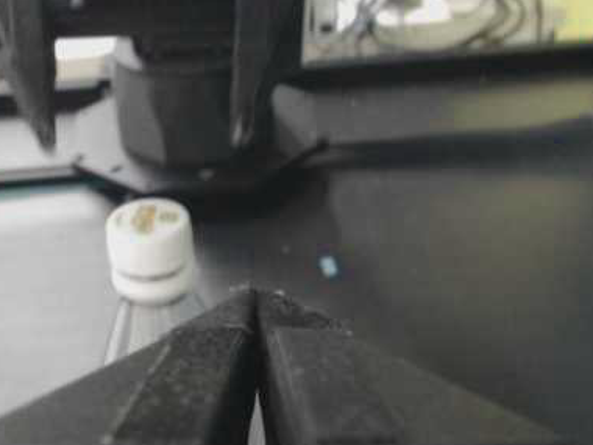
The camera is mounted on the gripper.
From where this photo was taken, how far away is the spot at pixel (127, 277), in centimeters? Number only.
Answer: 36.4
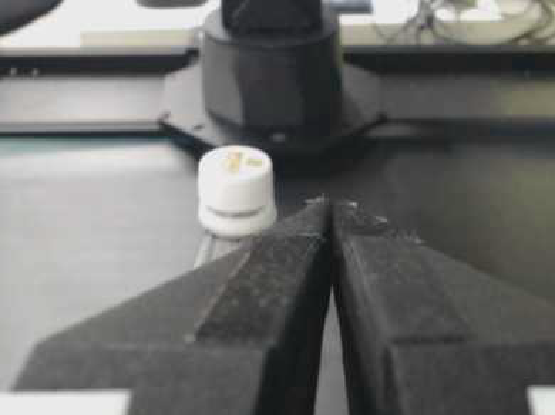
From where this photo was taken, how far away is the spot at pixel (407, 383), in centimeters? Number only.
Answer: 8.3
